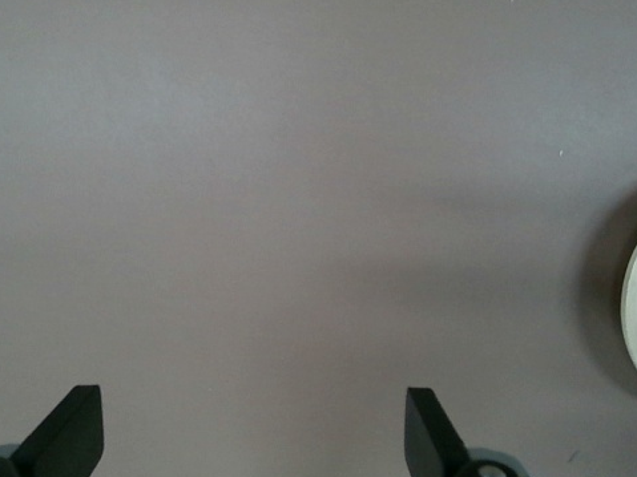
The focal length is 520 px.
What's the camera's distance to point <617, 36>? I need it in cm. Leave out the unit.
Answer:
58.4
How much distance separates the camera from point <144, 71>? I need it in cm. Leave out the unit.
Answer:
57.9
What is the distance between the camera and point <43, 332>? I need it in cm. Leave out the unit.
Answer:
63.1
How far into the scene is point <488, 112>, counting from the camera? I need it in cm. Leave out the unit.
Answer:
59.5
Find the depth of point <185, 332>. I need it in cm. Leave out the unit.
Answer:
63.3
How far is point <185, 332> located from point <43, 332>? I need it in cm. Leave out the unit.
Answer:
18.2
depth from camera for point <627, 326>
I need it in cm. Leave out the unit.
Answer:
62.1
